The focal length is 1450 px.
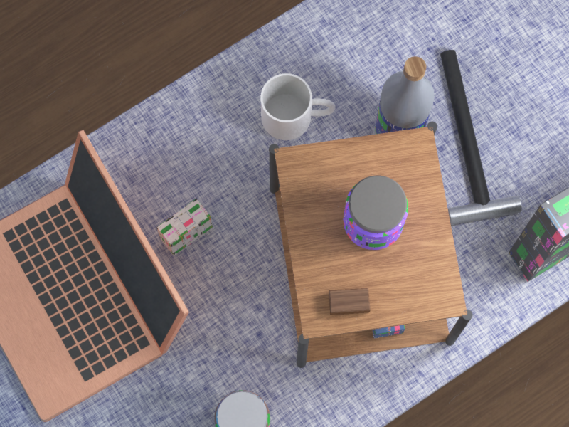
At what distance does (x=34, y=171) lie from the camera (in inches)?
88.36

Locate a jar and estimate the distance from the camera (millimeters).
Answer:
(375, 212), 1913 millimeters

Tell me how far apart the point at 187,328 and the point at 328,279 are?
295 mm

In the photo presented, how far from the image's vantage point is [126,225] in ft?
6.715

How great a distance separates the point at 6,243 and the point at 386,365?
0.606 meters

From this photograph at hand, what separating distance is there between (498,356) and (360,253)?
3.958ft

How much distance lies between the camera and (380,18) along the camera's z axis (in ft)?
7.588

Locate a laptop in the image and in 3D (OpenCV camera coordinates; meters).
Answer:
(81,290), at (-0.306, 0.116, 2.183)

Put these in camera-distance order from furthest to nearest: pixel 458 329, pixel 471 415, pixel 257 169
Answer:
pixel 471 415
pixel 257 169
pixel 458 329

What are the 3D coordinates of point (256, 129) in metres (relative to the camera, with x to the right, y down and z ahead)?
(-0.044, -0.132, 2.264)

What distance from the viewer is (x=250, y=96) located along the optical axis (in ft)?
7.473

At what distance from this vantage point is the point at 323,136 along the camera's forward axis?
2.261m

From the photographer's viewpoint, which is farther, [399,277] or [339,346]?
[339,346]

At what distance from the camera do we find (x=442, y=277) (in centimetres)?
199.1

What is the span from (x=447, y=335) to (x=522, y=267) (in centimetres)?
15.7

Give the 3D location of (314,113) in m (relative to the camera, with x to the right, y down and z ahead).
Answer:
(0.046, -0.155, 2.244)

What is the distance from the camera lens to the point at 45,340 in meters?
2.164

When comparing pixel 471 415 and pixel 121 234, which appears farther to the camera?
pixel 471 415

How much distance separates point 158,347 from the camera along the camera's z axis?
2.161 meters
